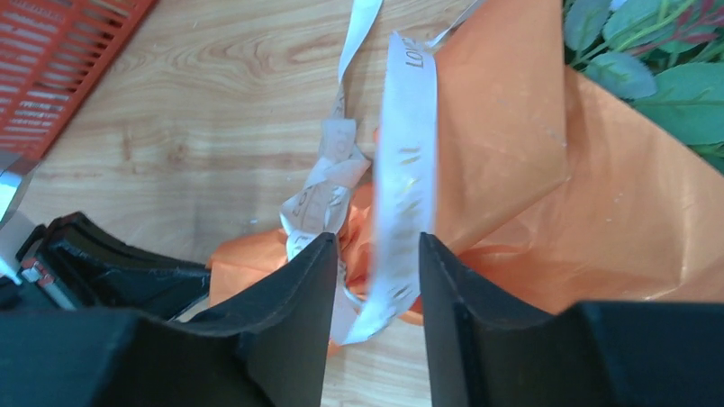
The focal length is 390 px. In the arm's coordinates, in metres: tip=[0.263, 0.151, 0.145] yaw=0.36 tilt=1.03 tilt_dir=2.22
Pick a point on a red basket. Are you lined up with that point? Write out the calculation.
Red basket: pixel (70, 20)
Going straight down, the gripper lands at: (394, 238)
Offset right in the picture ≈ -0.363 m
Offset up in the picture ≈ 0.211 m
Picture right, in the arm's axes = (cos(yaw), sin(yaw)) = (cos(0.36), sin(0.36)) = (0.936, 0.352)
Picture up, in the arm's axes = (-sin(yaw), cos(yaw)) = (-0.352, 0.936)
Move = offset right × picture right + offset up × picture up = -0.363 × (0.936, 0.352) + 0.211 × (-0.352, 0.936) = (-0.414, 0.070) m
New position = tip + move = (0.263, 0.151) + (-0.414, 0.070) = (-0.151, 0.221) m
Distance to move = √((-0.414)² + 0.070²) = 0.420 m
Lined up (within 0.02 m)? 0.420 ≥ 0.02, so no
